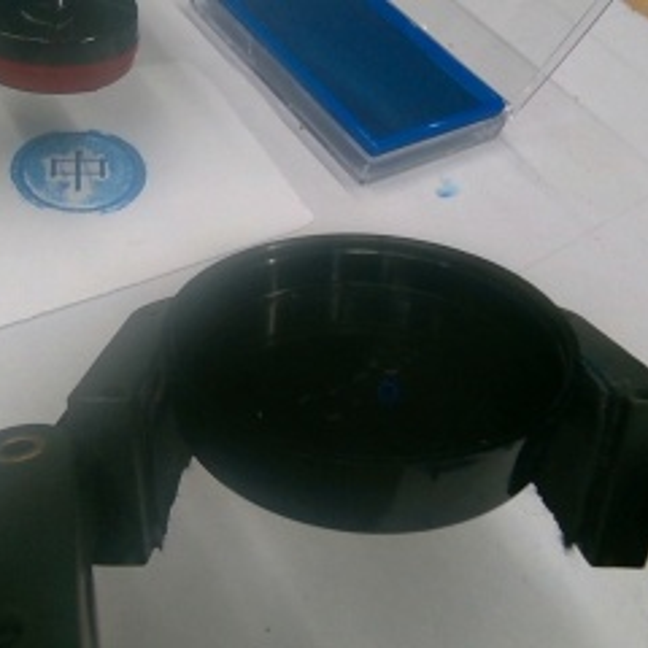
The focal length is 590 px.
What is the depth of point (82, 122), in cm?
22.0
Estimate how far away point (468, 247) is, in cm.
22.7
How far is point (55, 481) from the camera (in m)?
0.063
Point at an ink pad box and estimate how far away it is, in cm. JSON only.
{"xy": [400, 74], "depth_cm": 25.9}
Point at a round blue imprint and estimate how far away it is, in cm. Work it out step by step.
Position in the image: (76, 168)
Edges: (12, 172), (144, 172)
Size in the image = 144 - 12 = 132 px
Physical size ≈ 4.4 cm
Distance from the camera = focal length · physical size / size in the image = 590 · 4.4 / 132 = 19.7 cm
